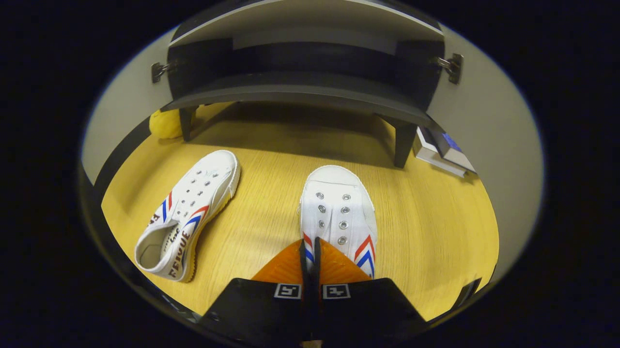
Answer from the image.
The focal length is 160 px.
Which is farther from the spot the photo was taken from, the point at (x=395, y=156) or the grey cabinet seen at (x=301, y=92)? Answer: The point at (x=395, y=156).
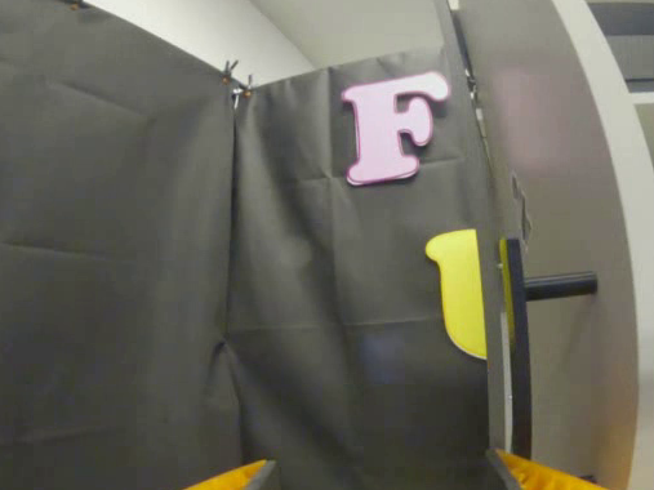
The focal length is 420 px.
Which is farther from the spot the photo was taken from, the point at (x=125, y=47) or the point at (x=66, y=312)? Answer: The point at (x=125, y=47).
